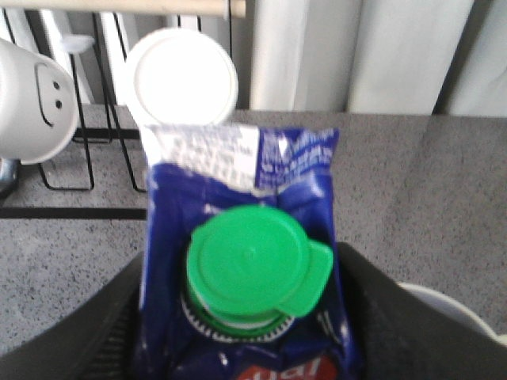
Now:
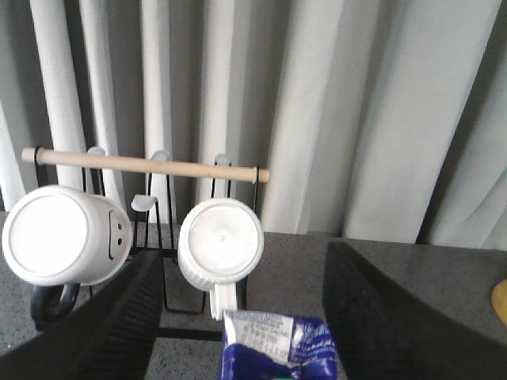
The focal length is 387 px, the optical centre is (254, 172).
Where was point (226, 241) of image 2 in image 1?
[187, 86]
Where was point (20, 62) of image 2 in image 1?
out of view
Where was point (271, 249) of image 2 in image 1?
hidden
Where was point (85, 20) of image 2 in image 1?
out of view
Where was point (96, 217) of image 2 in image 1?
[9, 61]
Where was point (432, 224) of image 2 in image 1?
[453, 90]
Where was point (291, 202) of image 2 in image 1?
[285, 70]
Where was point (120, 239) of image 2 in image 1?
[58, 101]
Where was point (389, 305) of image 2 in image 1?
on the gripper
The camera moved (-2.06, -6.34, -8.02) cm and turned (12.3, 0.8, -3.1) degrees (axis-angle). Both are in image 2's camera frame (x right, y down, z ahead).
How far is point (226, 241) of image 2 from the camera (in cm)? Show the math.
In image 1: (187, 86)
Lens distortion: small
Without the rotation = (187, 86) rotated by (-12.3, -0.8, 3.1) degrees = (186, 167)
Parallax in y = 167 - 241 = -74 px
Pixels from centre = 167 - 172 = -5 px
Depth = (focal length * move down - pixels from centre * move ahead) / parallax = (387 * (-6.34) - (-5) * (-8.02)) / (-74) = (-2453.58 - 40.1) / (-74) = -2493.68 / (-74) = 33.7 cm
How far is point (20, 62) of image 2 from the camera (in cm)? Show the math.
In image 1: out of view, so can't triangulate
Depth ≈ 48.5 cm
